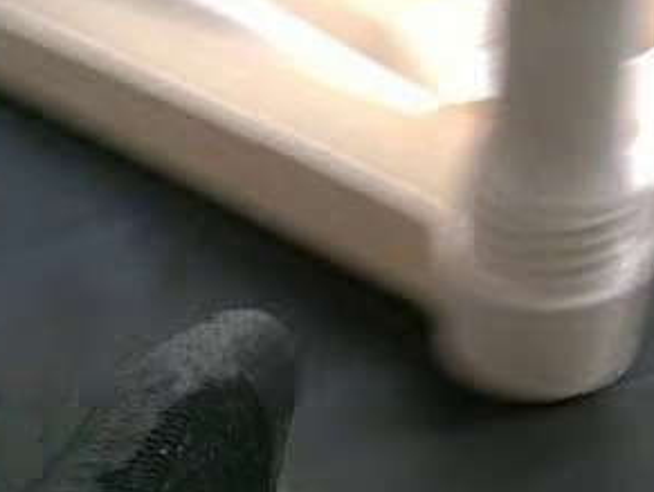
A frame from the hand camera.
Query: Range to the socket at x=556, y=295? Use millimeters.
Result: 251 millimeters
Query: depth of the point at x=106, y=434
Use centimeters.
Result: 7.6 centimeters
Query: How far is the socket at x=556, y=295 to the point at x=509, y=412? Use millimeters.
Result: 38 millimeters
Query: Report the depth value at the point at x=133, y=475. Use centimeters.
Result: 7.2 centimeters
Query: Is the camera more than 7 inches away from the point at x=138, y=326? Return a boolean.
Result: true
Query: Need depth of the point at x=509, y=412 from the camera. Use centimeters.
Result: 26.4 centimeters
